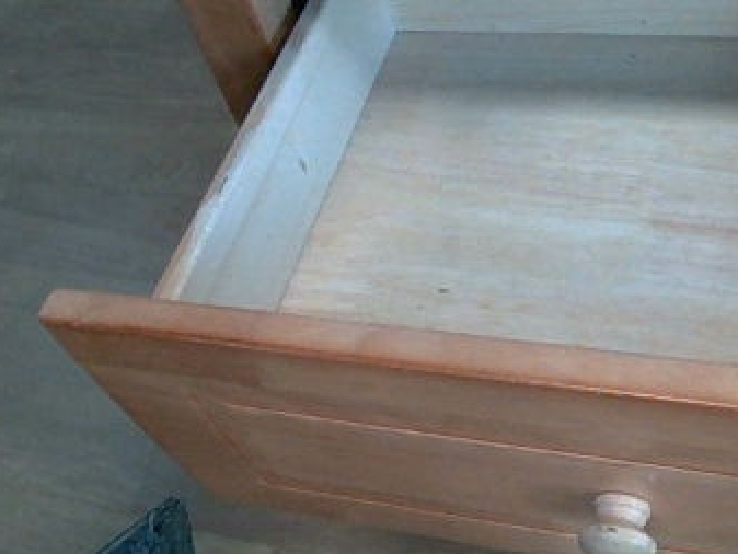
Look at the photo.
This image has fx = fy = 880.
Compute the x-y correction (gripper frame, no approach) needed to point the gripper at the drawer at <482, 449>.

0.1cm left, 10.3cm down

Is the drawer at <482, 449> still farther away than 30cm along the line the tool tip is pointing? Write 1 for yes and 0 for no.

0

